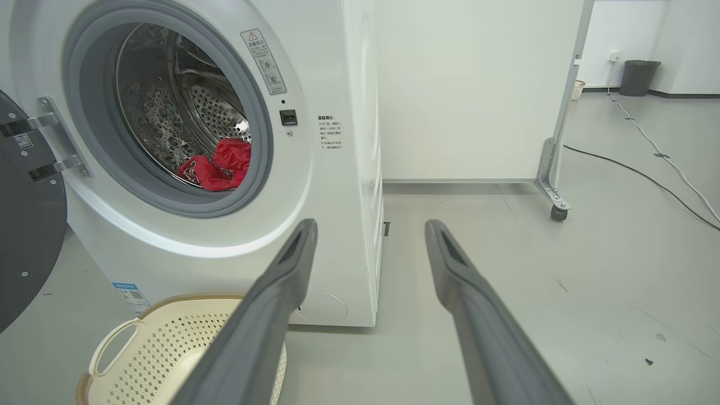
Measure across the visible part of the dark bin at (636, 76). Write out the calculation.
Physical span ~ 22.5 cm
Edge pixels: (623, 74), (652, 80)
Apparent span = sqrt((652 - 623)**2 + (80 - 74)**2) = 30 px
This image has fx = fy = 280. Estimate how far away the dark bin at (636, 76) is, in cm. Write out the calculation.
Distance from the camera = focal length * physical span / apparent span = 280 * 22.5 / 30 = 210.0 cm
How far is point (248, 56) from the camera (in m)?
0.347
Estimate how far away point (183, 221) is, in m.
0.502
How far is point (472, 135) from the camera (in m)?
0.932
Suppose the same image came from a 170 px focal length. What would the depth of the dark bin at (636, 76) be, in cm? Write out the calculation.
Distance from the camera = focal length * physical span / apparent span = 170 * 22.5 / 30 = 127.5 cm
